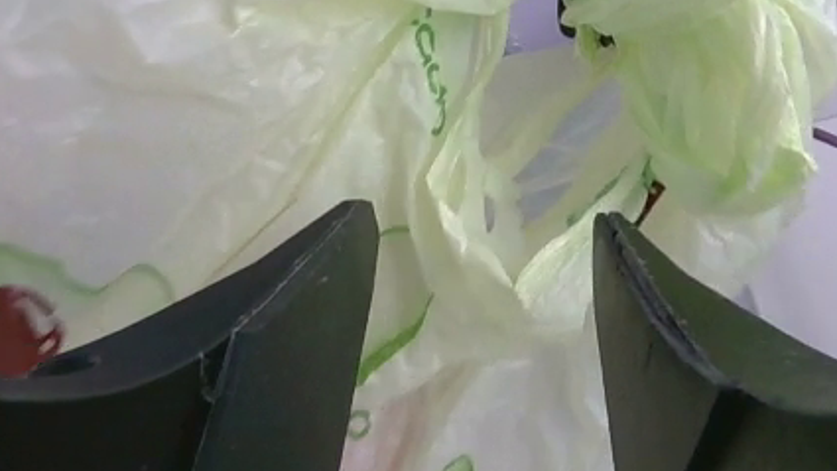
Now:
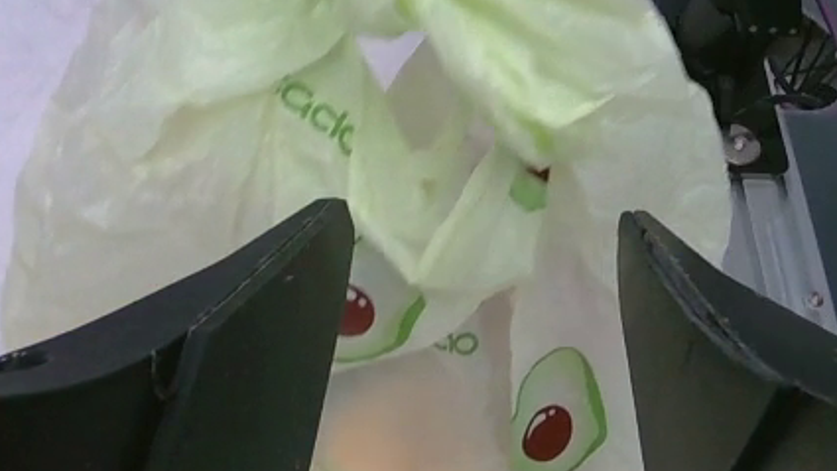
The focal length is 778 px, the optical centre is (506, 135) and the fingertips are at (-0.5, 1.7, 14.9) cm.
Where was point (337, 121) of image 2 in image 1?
[440, 91]
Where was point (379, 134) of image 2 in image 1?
[471, 126]
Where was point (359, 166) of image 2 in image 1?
[452, 148]
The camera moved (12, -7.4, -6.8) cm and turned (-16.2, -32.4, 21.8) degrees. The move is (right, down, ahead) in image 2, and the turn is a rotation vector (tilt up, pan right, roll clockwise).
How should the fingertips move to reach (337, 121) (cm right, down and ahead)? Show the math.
Same point in image 1: (440, 91)
Lens distortion: small
Without the rotation = (440, 91) rotated by (16.2, 32.4, -21.8) degrees = (849, -221)
Disparity in x = 849 − 337 = 512 px
Pixels from centre = 849 − 506 = 343 px
Depth = (focal length × move right − pixels from centre × move ahead) / disparity = (778 × 12 − 343 × (-6.8)) / 512 = (9336 − (-2332.4)) / 512 = 11668.4 / 512 = 22.8 cm
Right of the camera = (x − centre x) × depth / focal length = (337 − 506) × 22.8 / 778 = -5.0 cm
Down from the camera = (y − centre y) × depth / focal length = (121 − 135) × 22.8 / 778 = -0.4 cm
Offset = (right, down, depth) − fingertips = (-5.0, -0.4, 22.8) − (-0.5, 1.7, 14.9) = (-4.5, -2.1, 7.9) cm
Between the fingers? no
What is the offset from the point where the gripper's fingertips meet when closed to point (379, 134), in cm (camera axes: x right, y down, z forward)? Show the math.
Same point in image 1: (471, 126)
Lens distortion: small
Without the rotation = (471, 126) rotated by (16.2, 32.4, -21.8) degrees = (902, -200)
Disparity in x = 902 − 379 = 523 px
Pixels from centre = 902 − 506 = 396 px
Depth = (focal length × move right − pixels from centre × move ahead) / disparity = (778 × 12 − 396 × (-6.8)) / 523 = (9336 − (-2692.8)) / 523 = 12028.8 / 523 = 23.0 cm
Right of the camera = (x − centre x) × depth / focal length = (379 − 506) × 23.0 / 778 = -3.8 cm
Down from the camera = (y − centre y) × depth / focal length = (134 − 135) × 23.0 / 778 = 0.0 cm
Offset = (right, down, depth) − fingertips = (-3.8, 0.0, 23.0) − (-0.5, 1.7, 14.9) = (-3.3, -1.7, 8.1) cm
Between the fingers? no
